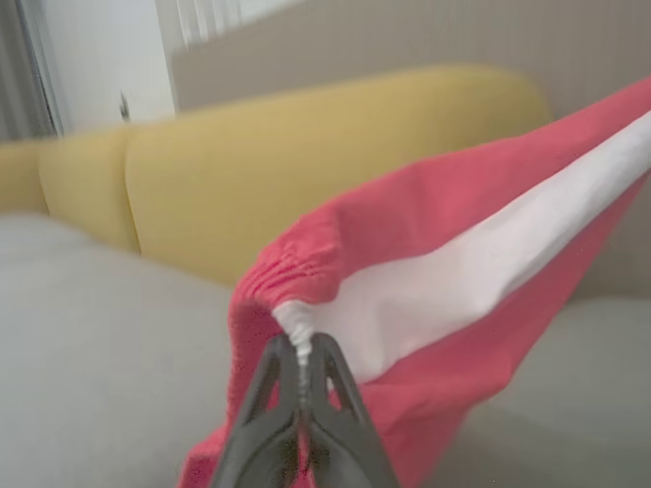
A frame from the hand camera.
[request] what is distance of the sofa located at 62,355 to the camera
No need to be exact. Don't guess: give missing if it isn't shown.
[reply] 0.6 m
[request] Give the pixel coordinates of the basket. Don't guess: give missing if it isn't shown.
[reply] missing
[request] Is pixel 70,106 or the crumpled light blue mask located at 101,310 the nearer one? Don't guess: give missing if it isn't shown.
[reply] missing
